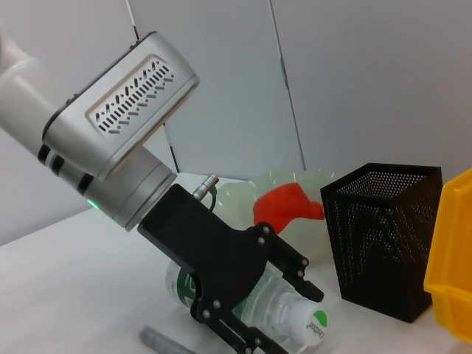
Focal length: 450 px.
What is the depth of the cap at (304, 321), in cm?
30.0
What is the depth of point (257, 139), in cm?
78.1
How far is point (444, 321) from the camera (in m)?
0.300
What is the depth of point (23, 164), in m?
0.856
